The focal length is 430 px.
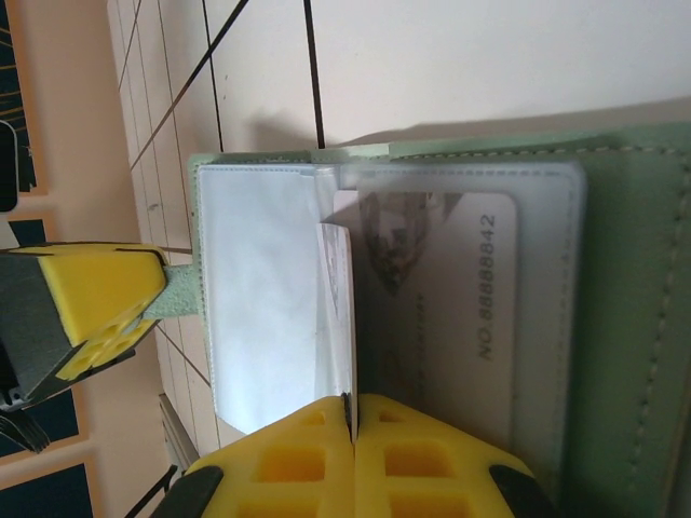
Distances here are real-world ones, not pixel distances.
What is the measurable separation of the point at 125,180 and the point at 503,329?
642mm

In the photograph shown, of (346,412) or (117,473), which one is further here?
(117,473)

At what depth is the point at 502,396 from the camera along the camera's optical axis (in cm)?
7.5

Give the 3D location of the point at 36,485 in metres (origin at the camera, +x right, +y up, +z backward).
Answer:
(-0.423, -0.303, -0.578)

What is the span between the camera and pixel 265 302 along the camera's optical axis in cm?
14.2

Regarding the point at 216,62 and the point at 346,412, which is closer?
the point at 346,412

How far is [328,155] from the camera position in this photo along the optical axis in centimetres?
12.1

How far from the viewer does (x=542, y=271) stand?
6.6 centimetres

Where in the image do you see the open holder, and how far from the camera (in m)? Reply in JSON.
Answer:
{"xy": [610, 303], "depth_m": 0.061}

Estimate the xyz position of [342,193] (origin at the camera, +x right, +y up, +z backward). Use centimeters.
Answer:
(-0.1, 1.7, -10.4)

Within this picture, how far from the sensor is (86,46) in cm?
57.4

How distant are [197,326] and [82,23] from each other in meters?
0.507

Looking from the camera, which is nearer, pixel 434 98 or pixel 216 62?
pixel 434 98

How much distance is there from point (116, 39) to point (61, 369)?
1.551 feet

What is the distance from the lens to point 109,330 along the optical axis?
0.167 metres

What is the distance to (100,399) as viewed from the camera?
0.611m

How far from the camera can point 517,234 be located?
68 millimetres

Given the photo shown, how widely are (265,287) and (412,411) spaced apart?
0.075 metres

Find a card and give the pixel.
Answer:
(337, 313)
